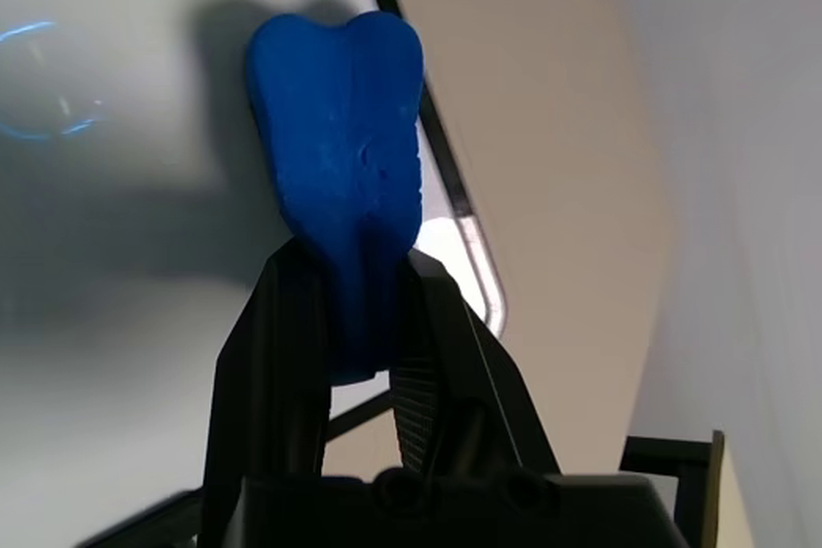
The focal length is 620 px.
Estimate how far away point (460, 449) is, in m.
0.093
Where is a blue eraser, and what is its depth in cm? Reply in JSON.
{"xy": [334, 90], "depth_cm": 12.7}
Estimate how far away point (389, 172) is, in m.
0.129
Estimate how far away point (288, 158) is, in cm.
12.3
